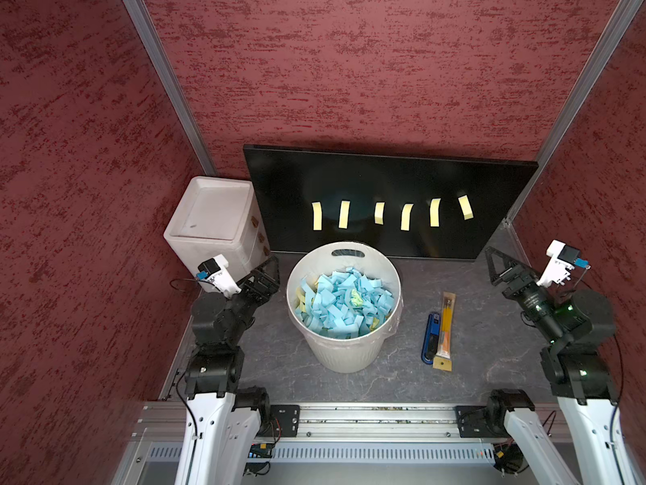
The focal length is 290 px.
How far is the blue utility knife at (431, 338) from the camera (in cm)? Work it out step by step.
Physical size ≈ 15.0 cm
Opposite edges: (427, 363), (435, 312)
Size in the image = √((435 - 427)² + (363 - 312)²) = 52 px
Depth = focal length · physical size / size in the image = 290 · 15.0 / 52 = 83.7 cm
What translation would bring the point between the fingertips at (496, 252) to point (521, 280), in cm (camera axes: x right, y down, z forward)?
0.4, 4.7, -8.8
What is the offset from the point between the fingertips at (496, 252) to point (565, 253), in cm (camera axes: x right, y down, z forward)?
8.0, -0.3, -9.7
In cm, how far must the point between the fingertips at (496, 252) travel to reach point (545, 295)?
12.8
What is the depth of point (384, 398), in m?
0.79
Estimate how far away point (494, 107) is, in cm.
91.5
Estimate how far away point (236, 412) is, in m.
0.63
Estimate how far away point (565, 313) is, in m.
0.47
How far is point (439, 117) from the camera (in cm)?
94.2
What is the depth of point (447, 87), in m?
0.87
